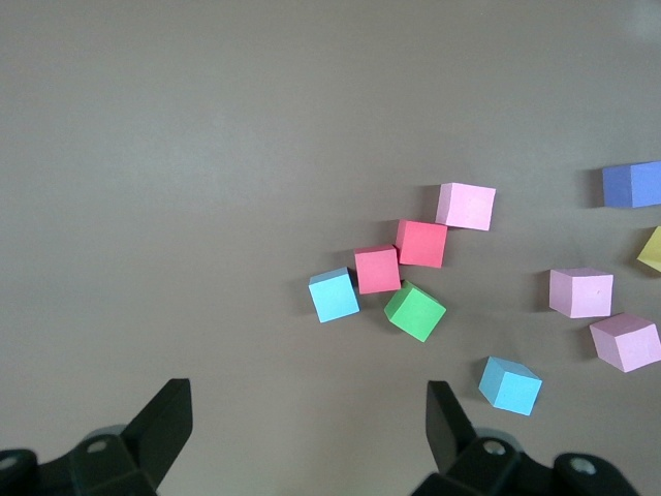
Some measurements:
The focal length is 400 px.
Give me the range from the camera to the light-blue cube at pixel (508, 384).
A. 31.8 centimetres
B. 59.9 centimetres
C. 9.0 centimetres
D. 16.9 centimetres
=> B
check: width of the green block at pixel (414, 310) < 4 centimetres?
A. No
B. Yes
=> A
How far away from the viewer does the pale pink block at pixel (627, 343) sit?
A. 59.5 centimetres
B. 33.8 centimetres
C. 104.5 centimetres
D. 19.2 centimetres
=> A
